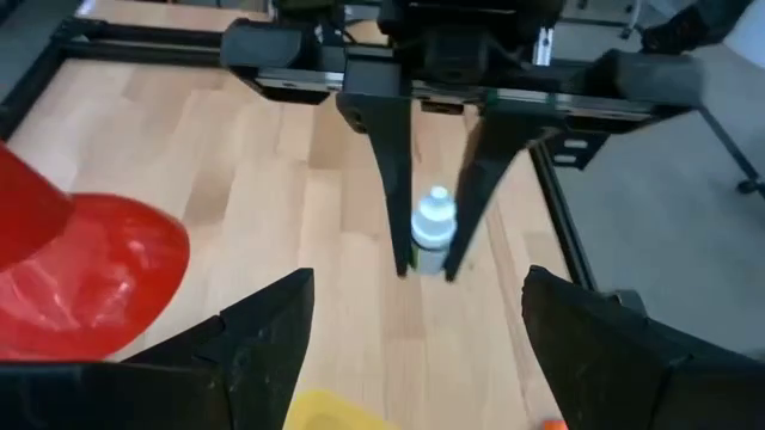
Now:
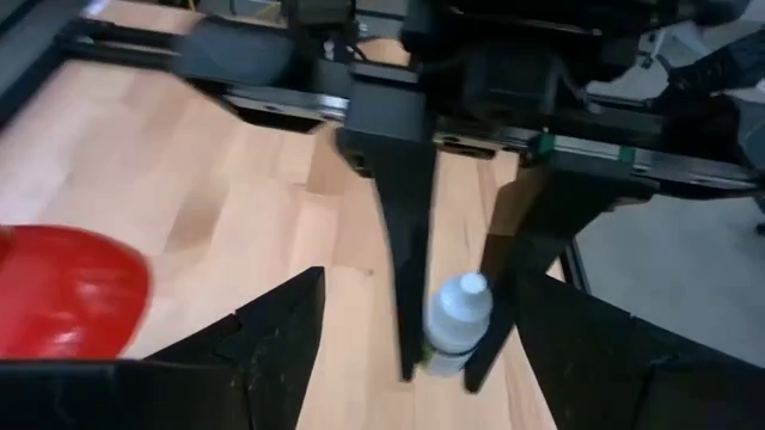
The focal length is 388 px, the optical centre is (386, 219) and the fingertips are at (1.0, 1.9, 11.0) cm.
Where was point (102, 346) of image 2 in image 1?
[152, 297]
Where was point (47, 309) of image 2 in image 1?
[104, 266]
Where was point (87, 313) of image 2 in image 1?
[138, 268]
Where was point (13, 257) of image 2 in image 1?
[72, 222]
